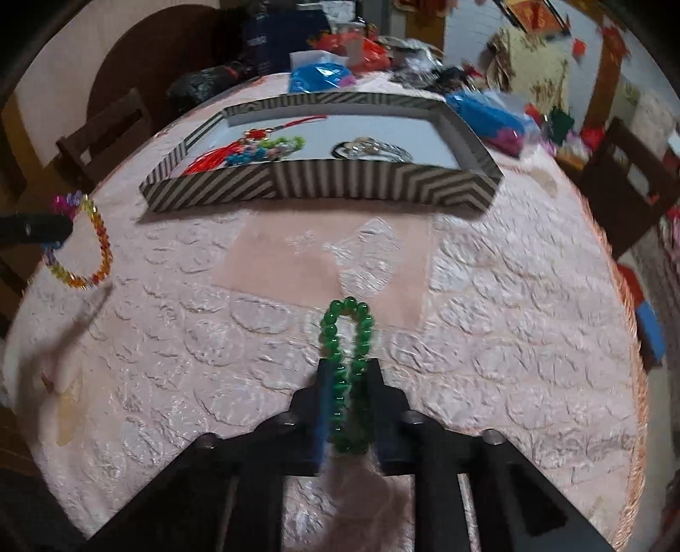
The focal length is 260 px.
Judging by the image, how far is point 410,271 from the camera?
0.520 feet

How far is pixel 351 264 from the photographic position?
0.16 m

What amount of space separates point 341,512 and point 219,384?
9.0 centimetres

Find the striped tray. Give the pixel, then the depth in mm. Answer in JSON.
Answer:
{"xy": [319, 184], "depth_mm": 186}

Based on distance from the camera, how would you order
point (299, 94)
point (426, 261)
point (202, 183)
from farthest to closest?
point (299, 94) > point (202, 183) > point (426, 261)

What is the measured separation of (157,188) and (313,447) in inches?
9.85

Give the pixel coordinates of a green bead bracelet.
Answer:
(349, 339)

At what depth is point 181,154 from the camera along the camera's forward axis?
0.767 ft

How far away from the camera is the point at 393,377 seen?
125 millimetres

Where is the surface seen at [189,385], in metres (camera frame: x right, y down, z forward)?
(-0.086, 0.047, 0.124)

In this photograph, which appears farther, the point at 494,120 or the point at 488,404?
the point at 494,120

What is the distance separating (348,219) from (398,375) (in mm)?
116

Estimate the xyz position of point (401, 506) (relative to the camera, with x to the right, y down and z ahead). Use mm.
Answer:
(27, 94, 91)

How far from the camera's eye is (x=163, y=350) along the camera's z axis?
0.13m

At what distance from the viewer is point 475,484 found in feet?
0.18

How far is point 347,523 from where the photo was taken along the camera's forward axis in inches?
3.44

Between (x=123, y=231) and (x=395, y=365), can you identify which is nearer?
(x=395, y=365)

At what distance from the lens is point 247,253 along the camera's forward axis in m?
0.17

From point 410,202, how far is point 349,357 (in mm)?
134
